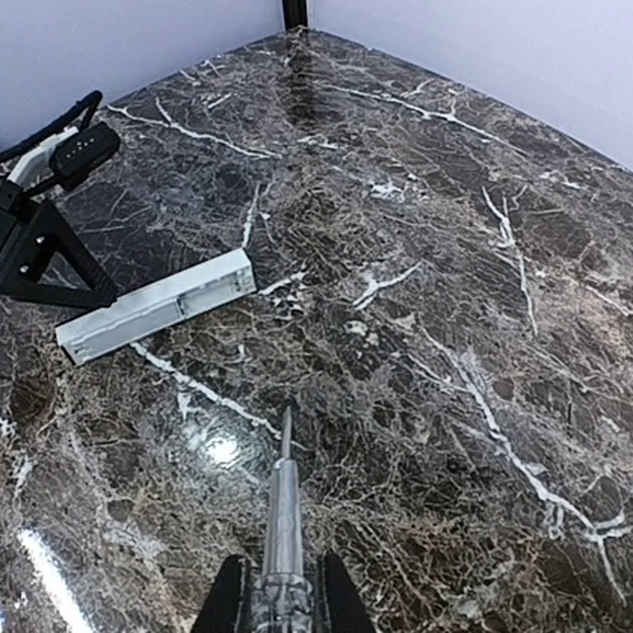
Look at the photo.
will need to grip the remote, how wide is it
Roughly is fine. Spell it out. three centimetres
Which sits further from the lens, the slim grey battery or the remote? the remote
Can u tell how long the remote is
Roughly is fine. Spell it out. fifteen centimetres
